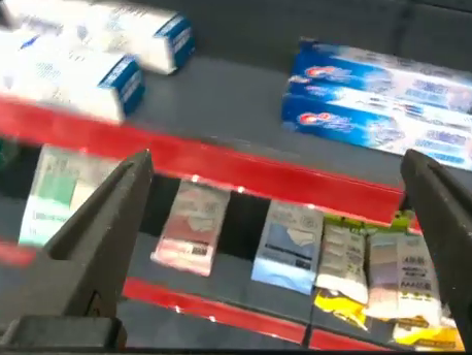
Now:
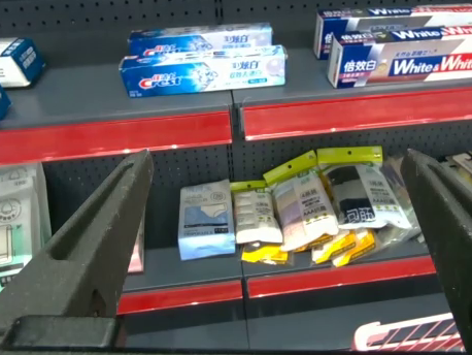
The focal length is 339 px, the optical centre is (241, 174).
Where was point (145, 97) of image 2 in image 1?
[300, 133]
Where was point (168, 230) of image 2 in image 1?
[245, 238]
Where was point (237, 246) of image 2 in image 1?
[314, 287]
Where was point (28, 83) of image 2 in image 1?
[171, 70]
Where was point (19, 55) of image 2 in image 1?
[173, 36]
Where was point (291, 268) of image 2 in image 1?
[365, 336]
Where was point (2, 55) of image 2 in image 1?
[157, 33]
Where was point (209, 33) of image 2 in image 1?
[398, 70]
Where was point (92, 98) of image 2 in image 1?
[238, 114]
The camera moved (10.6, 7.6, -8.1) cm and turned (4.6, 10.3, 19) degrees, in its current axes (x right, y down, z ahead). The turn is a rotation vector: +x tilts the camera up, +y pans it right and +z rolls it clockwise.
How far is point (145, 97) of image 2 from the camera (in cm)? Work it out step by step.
Match in image 1: (300, 133)
Lens distortion: small
Corrected for the turn = (300, 133) rotated by (-4.6, -10.3, -19) degrees = (228, 154)
Parallax in x = 228 − 145 = 83 px
Pixels from centre = 228 − 241 = -13 px
Depth = (focal length × move right − pixels from centre × move ahead) / parallax = (339 × 10.6 − (-13) × (-8.1)) / 83 = (3593.4 − 105.3) / 83 = 3488.1 / 83 = 42.0 cm
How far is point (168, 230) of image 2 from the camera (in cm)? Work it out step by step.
Match in image 1: (245, 238)
Lens distortion: small
Corrected for the turn = (245, 238) rotated by (-4.6, -10.3, -19) degrees = (210, 272)
Parallax in x = 210 − 168 = 42 px
Pixels from centre = 210 − 241 = -31 px
Depth = (focal length × move right − pixels from centre × move ahead) / parallax = (339 × 10.6 − (-31) × (-8.1)) / 42 = (3593.4 − 251.1) / 42 = 3342.3 / 42 = 79.6 cm
